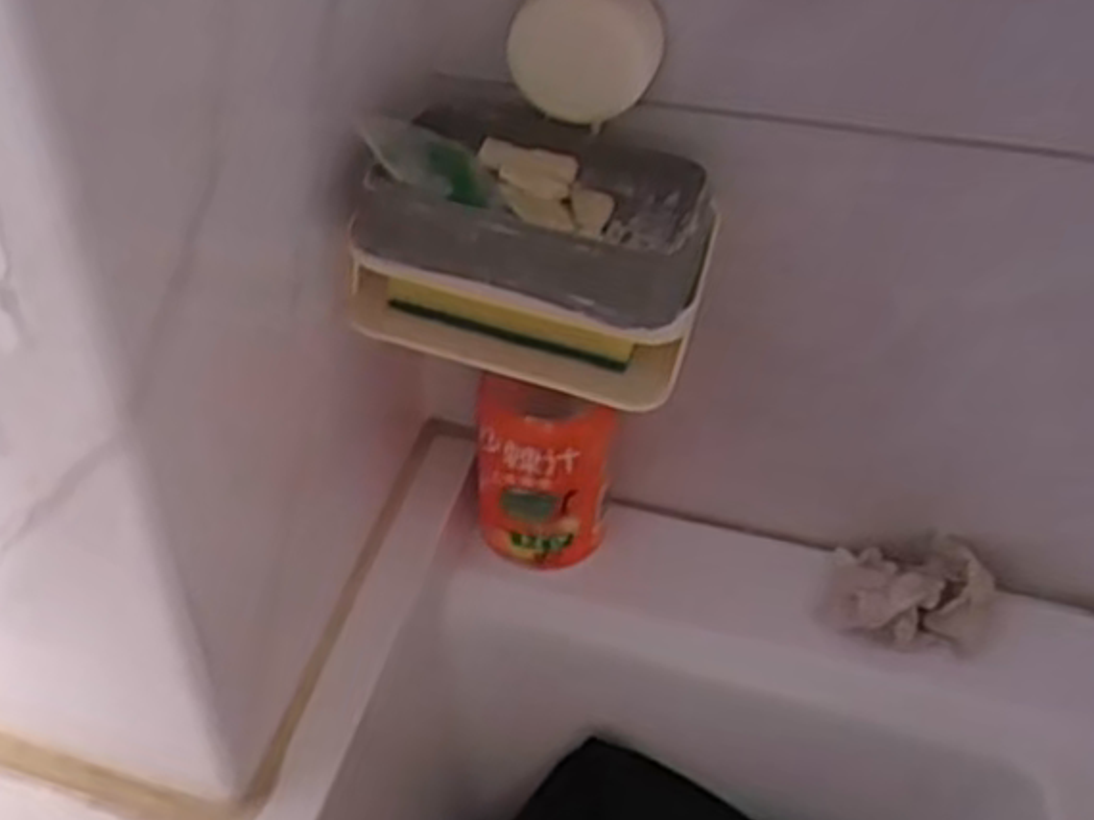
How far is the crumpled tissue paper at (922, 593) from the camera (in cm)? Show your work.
Endpoints: (827, 594), (997, 594)
Real size: about 7.7 cm
Apparent size = 997 - 827 = 170 px
Focal length: about 1220 px
Distance from the camera = focal length * real size / apparent size = 1220 * 7.7 / 170 = 55.3 cm
